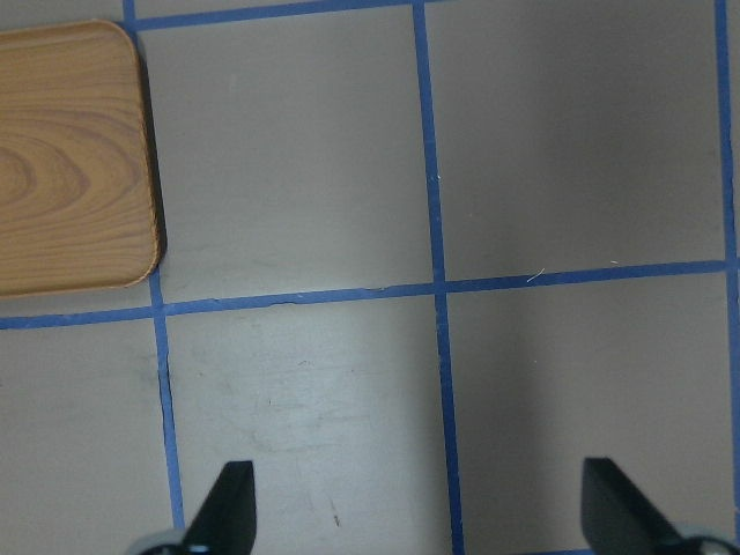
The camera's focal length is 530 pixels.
The distance between the lens and pixel (98, 472) is 0.471 m.
The segment joining pixel (577, 312) and pixel (310, 402) has a length of 0.240 m.
Pixel (226, 487) is at a depth of 0.129 m.
Pixel (293, 21) and pixel (723, 470) are 0.525 m apart.
The distance from the camera to pixel (186, 474) is 0.469 m.
Pixel (293, 21) sits 0.445 m from the camera.
